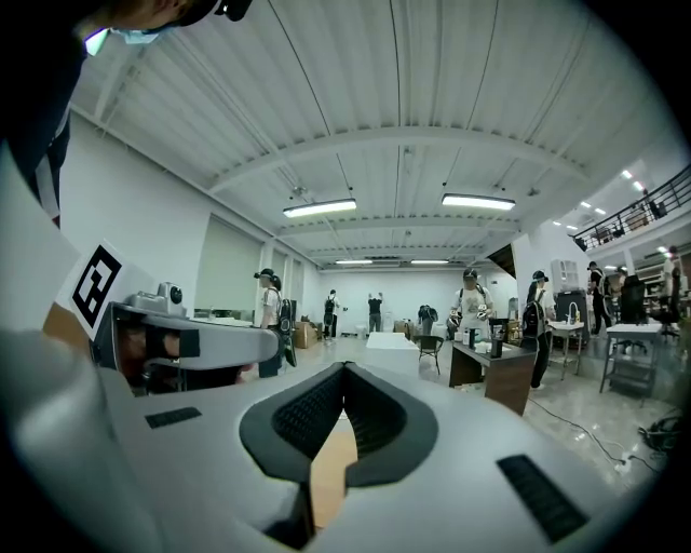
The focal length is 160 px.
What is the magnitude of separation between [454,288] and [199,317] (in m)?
6.176

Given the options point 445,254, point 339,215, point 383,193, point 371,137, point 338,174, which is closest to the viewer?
point 371,137

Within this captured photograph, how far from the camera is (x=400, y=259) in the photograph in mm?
4661

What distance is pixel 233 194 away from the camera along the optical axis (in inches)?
86.74

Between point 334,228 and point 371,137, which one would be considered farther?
point 334,228

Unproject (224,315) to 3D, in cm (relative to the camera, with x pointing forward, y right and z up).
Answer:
(244.6, -215.6, -65.0)

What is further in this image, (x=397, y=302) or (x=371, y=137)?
(x=397, y=302)

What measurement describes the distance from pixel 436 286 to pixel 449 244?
4.363 feet

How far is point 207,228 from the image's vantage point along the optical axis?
6.787 feet

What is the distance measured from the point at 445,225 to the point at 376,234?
1.595m

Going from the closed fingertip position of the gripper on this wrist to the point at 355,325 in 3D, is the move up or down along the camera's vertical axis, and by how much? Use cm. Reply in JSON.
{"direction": "down", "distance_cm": 136.1}

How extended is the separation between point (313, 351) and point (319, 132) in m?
4.007

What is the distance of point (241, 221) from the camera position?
8.748ft

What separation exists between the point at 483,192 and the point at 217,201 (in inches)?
170.13

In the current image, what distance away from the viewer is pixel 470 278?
63.24 inches

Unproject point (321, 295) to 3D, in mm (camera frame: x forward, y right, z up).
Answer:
(5297, -799, -532)

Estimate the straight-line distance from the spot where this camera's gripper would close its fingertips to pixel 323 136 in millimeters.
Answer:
2075

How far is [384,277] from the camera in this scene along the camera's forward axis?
489.9 centimetres

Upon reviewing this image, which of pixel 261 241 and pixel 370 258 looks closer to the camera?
pixel 261 241

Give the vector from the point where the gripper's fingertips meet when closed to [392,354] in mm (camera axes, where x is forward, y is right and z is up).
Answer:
(1938, 650, -977)

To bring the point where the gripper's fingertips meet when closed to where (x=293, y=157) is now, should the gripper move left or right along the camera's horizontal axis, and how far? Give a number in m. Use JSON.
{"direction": "left", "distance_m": 0.560}

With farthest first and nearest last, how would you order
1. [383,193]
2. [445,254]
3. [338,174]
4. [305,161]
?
[445,254], [383,193], [338,174], [305,161]

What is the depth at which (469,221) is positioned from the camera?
2675 millimetres

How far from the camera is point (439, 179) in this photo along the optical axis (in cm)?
188.5

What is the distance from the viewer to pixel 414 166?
1.745 m

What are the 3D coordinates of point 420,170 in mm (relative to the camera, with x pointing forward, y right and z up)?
(1780, 992, 1443)

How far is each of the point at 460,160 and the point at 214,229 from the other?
373.8cm
